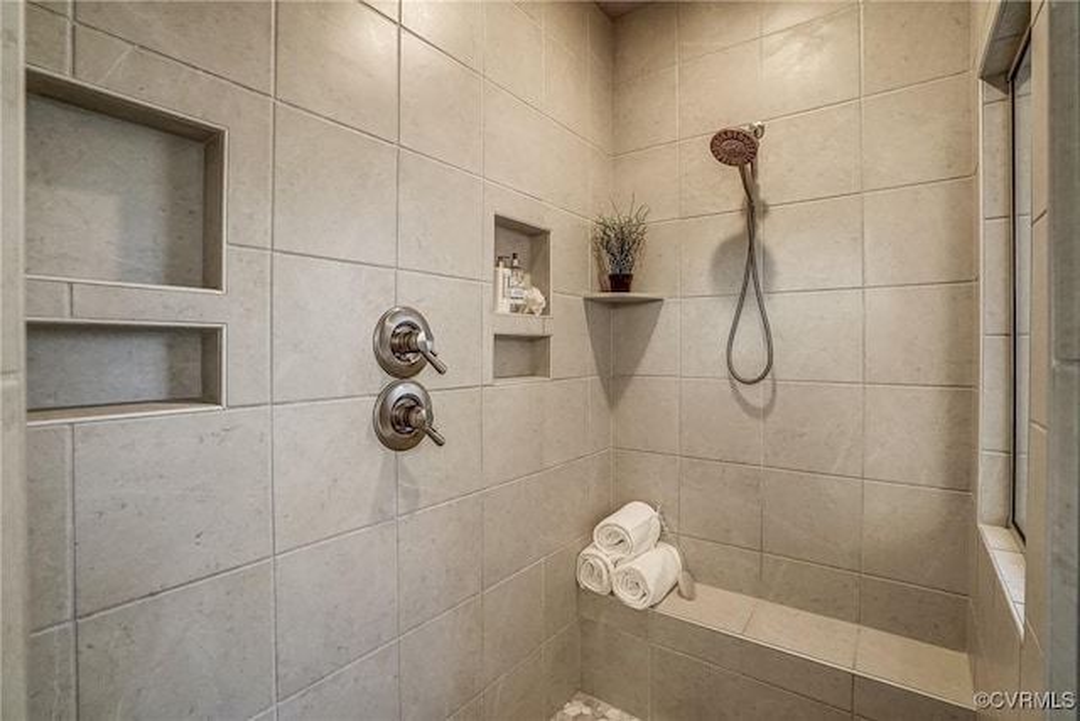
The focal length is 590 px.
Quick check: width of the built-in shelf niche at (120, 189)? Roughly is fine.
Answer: 0.4 m
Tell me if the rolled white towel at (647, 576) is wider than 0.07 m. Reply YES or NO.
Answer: YES
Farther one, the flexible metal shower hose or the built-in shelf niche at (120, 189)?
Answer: the flexible metal shower hose
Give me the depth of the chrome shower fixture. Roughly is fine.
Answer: 1.7 m
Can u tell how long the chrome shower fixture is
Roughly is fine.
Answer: 0.7 m
